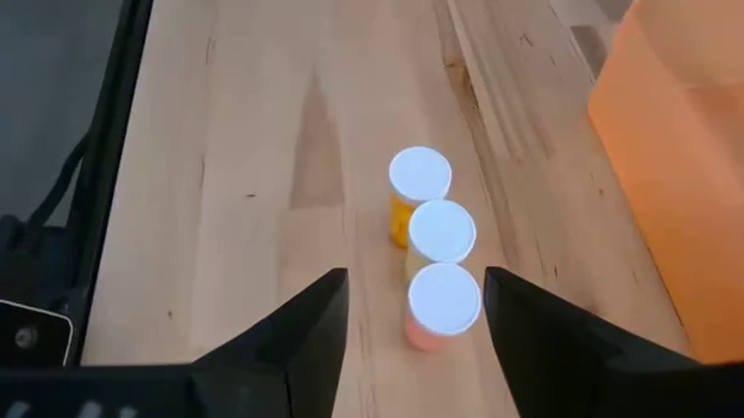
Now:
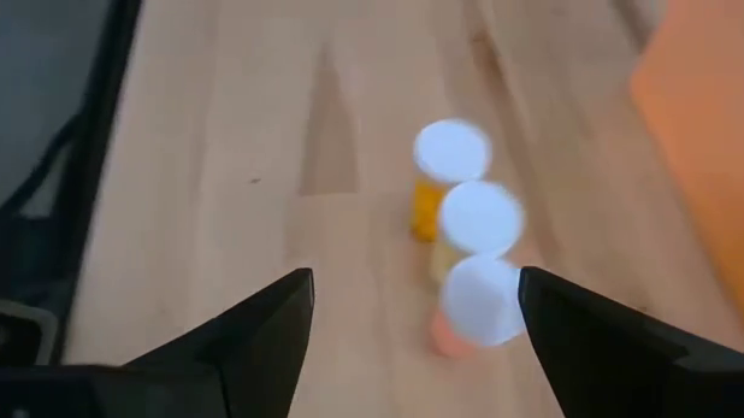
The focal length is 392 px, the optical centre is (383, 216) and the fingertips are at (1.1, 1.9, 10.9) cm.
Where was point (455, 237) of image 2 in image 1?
[420, 248]
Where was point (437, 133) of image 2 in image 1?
[407, 159]
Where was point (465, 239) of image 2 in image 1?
[428, 249]
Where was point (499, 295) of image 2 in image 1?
[459, 296]
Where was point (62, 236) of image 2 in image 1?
[77, 246]
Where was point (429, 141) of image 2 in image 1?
[399, 167]
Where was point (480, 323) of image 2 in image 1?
[440, 318]
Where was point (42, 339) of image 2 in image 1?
[67, 338]
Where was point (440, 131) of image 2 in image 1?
[409, 158]
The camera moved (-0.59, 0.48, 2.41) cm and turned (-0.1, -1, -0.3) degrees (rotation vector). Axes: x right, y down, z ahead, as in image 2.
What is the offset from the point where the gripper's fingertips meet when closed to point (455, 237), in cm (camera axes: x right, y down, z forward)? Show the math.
Same point in image 1: (420, 248)
Lens distortion: small
With the camera's turn undone = (420, 248) rotated by (0.1, 1, 0.3) degrees = (427, 248)
Parallax in x = 427 − 455 = -28 px
Pixels from centre = 427 − 383 = 44 px
Depth = (focal length × move right − pixels from centre × move ahead) / parallax = (392 × (-0.59) − 44 × 2.41) / (-28) = (-231.28 − 106.04) / (-28) = -337.32 / (-28) = 12.0 cm
Right of the camera = (x − centre x) × depth / focal length = (455 − 383) × 12.0 / 392 = 2.2 cm
Down from the camera = (y − centre y) × depth / focal length = (237 − 216) × 12.0 / 392 = 0.6 cm
From the fingertips = (right, down, depth) − fingertips = (2.2, 0.6, 12.0) − (1.1, 1.9, 10.9) = (1.1, -1.3, 1.1) cm
Between the fingers? maybe
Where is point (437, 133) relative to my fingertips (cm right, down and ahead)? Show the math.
Same point in image 1: (407, 159)
Lens distortion: small
With the camera's turn undone = (407, 159) rotated by (0.1, 1, 0.3) degrees = (414, 158)
Parallax in y = 158 − 133 = 25 px
Pixels from centre = 158 − 216 = -58 px
Depth = (focal length × move down − pixels from centre × move ahead) / parallax = (392 × 0.48 − (-58) × 2.41) / 25 = (188.16 − (-139.78)) / 25 = 327.94 / 25 = 13.1 cm
Right of the camera = (x − centre x) × depth / focal length = (437 − 383) × 13.1 / 392 = 1.8 cm
Down from the camera = (y − centre y) × depth / focal length = (133 − 216) × 13.1 / 392 = -2.8 cm
From the fingertips = (right, down, depth) − fingertips = (1.8, -2.8, 13.1) − (1.1, 1.9, 10.9) = (0.7, -4.7, 2.2) cm
Between the fingers? no
